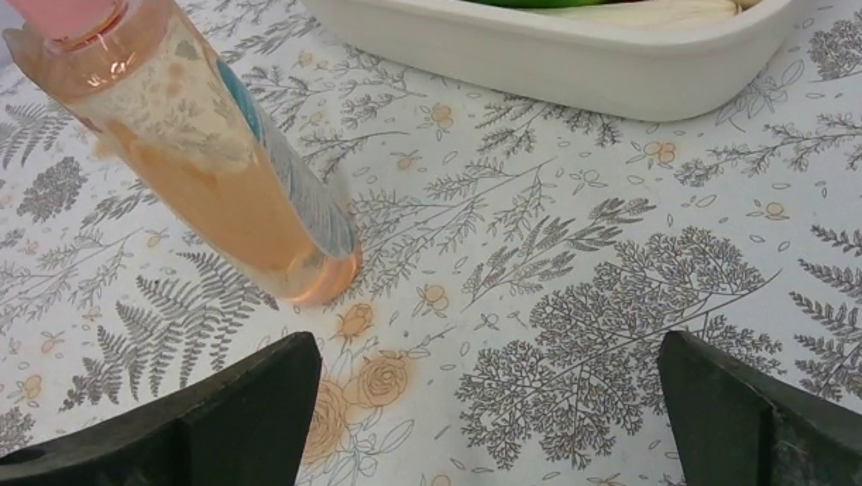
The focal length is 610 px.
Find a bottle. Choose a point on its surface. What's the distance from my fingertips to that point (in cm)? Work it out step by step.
Where the fingertips would meet: at (487, 346), depth ≈ 14.9 cm
Bottle: at (109, 48), depth ≈ 20.4 cm
Forward = object depth − fingertip depth = 20.4 − 14.9 = 5.5 cm
Right of the fingertips ≈ -12.8 cm
Down from the fingertips ≈ -9.3 cm
Distance = √(forward² + right² + down²) = √(5.5² + (-12.8)² + (-9.3)²) = 16.8 cm
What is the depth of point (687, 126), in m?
0.335
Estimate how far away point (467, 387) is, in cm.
29.1
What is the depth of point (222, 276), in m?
0.368
